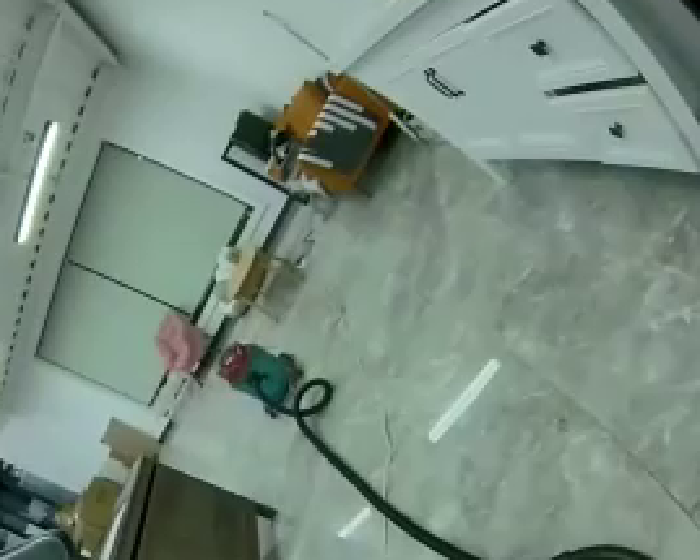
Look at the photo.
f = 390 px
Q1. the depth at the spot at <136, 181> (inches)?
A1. 189.7

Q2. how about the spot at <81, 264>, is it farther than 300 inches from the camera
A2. no

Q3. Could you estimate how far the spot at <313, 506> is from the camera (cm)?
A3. 155.7

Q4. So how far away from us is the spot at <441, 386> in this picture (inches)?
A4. 55.3

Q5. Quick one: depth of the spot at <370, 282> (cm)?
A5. 232.1

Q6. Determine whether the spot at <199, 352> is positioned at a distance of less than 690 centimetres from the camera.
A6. yes

